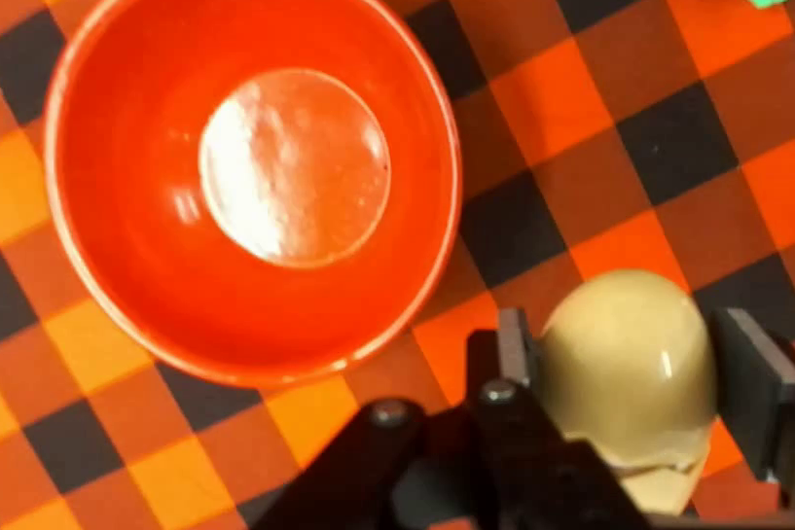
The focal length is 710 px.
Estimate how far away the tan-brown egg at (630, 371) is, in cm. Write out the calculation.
Physical span: about 4.6 cm
Edge pixels: (559, 303), (709, 445)
Span in the image = sqrt((709 - 559)^2 + (445 - 303)^2) = 207 px
Depth = focal length * physical span / span in the image = 710 * 4.6 / 207 = 15.8 cm
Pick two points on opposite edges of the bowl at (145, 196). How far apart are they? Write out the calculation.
Physical span: about 16.3 cm
Edge pixels: (46, 171), (460, 159)
Span in the image = sqrt((460 - 46)^2 + (171 - 159)^2) = 414 px
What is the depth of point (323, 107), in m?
0.313
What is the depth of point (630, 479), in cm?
15.6
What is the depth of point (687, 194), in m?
0.307
